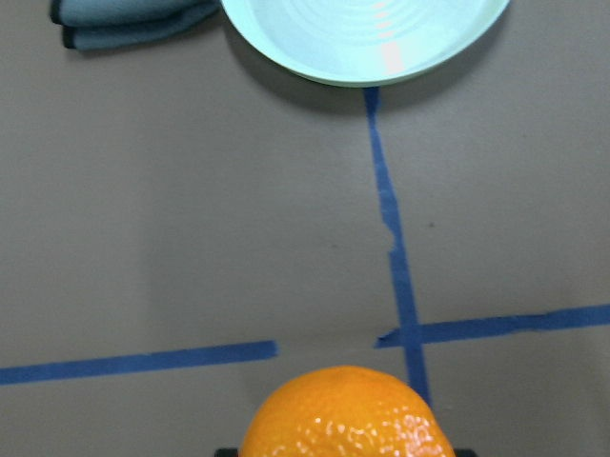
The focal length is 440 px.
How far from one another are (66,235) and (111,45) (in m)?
0.132

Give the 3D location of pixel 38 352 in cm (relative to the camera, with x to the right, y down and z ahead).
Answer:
(-15.7, 7.4, 25.8)

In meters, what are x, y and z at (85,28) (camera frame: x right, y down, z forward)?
(-0.147, -0.133, 0.293)

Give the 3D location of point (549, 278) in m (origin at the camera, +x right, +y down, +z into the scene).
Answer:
(0.128, 0.027, 0.231)

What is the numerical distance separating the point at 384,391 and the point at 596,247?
0.502 ft

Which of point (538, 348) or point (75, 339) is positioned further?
point (75, 339)

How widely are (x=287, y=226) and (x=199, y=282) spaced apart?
0.198 ft

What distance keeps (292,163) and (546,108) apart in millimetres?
150

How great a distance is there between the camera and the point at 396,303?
0.782 ft

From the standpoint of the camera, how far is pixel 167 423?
0.787 feet

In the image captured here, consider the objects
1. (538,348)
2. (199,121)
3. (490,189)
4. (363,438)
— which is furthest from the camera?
(199,121)

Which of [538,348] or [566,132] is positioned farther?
[566,132]

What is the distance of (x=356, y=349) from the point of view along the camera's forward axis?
0.235 metres

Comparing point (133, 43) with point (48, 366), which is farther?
point (133, 43)

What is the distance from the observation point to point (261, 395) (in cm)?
23.7

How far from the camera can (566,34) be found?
0.855 ft

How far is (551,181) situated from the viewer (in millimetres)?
243

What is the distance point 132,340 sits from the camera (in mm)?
253

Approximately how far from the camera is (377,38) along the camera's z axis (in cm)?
27.2

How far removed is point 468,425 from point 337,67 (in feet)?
0.695

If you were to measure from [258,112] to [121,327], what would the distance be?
6.01 inches

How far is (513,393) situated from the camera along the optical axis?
220 mm

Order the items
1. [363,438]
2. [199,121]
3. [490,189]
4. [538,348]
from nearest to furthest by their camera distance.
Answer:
[363,438], [538,348], [490,189], [199,121]
